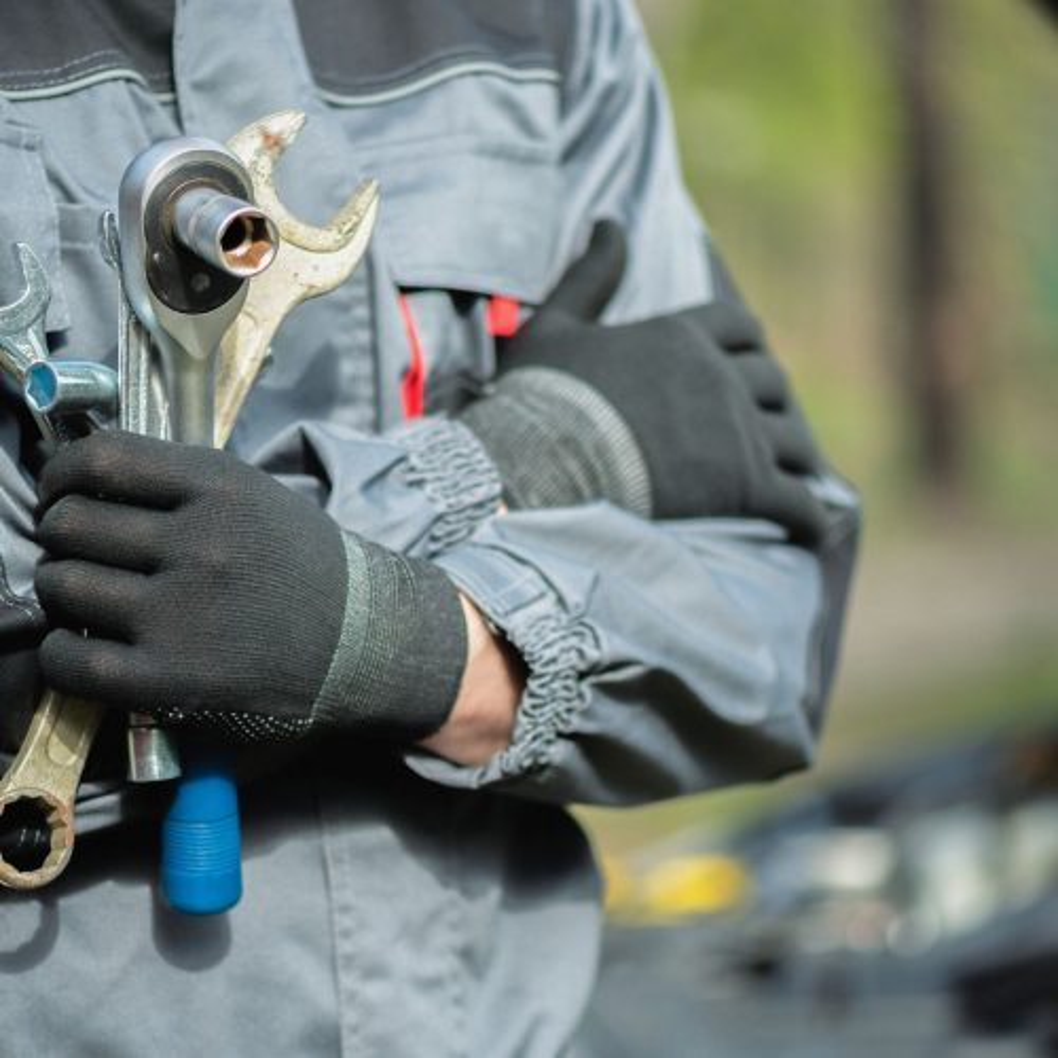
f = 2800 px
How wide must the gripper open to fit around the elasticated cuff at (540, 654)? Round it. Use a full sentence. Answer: The physical width of the elasticated cuff at (540, 654) comes out to 7 cm.
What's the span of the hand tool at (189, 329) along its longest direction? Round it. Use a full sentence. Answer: The estimated length of the hand tool at (189, 329) is 25 cm.
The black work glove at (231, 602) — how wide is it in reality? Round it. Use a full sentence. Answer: The black work glove at (231, 602) is approximately 8 cm in width.
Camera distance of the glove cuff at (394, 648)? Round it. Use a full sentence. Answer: The distance from the camera to the glove cuff at (394, 648) is 94 cm.
